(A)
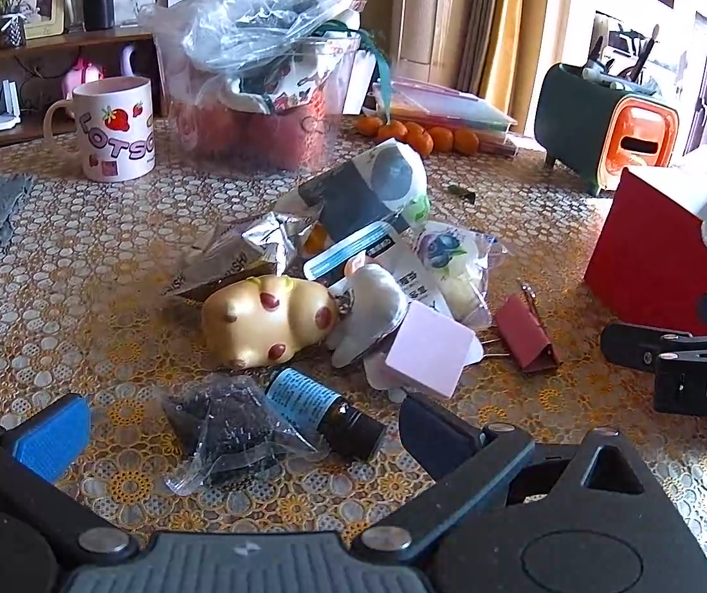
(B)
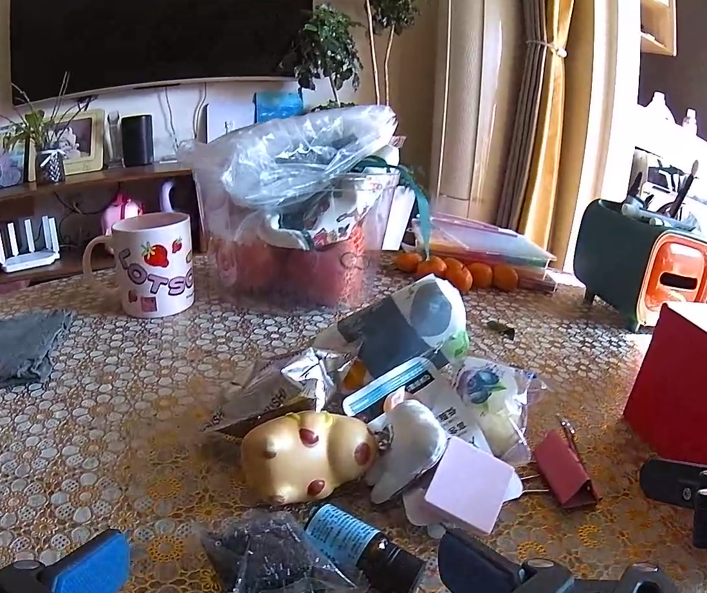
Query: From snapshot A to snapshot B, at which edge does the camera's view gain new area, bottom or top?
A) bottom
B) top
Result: B
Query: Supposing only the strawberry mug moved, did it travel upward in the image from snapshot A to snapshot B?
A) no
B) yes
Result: A
